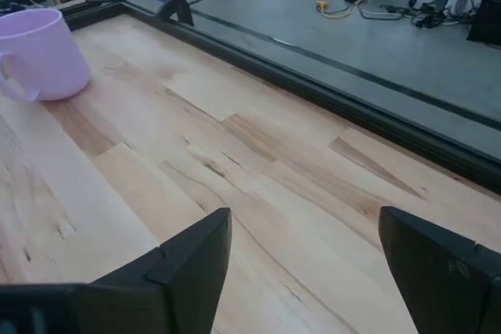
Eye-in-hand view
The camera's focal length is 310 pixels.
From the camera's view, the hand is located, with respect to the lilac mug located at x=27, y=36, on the right.
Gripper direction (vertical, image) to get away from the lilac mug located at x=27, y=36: down.
